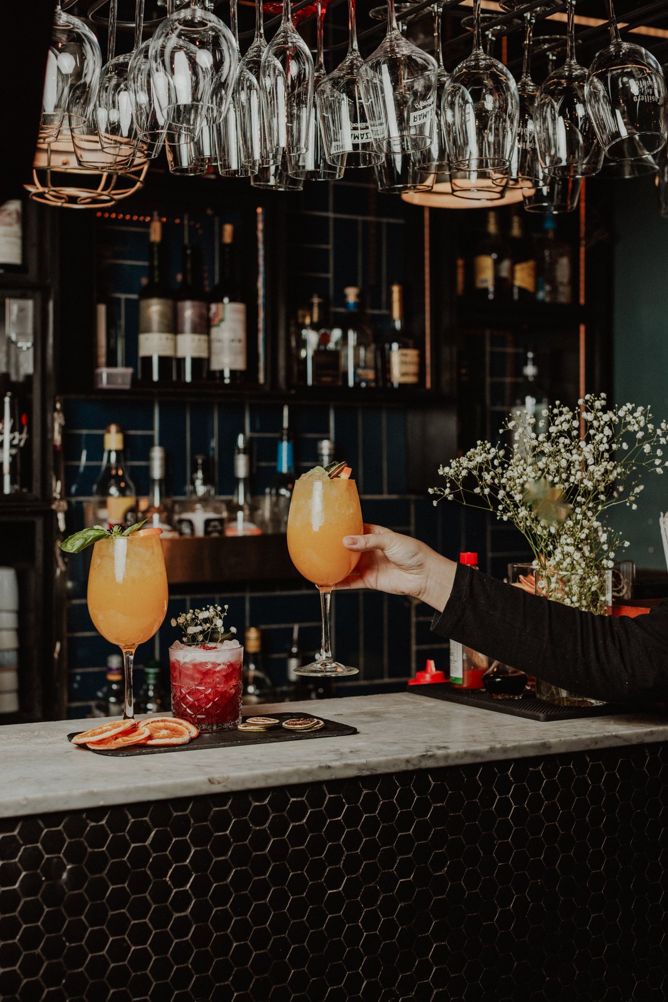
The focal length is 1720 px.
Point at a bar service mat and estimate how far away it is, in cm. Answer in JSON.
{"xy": [233, 738], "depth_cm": 176.3}
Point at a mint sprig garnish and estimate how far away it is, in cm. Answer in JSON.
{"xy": [96, 536], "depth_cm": 176.3}
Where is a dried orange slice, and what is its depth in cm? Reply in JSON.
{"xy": [104, 731], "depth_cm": 174.7}
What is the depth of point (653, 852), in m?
1.862
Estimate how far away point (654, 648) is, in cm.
186.5
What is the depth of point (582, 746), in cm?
181.6
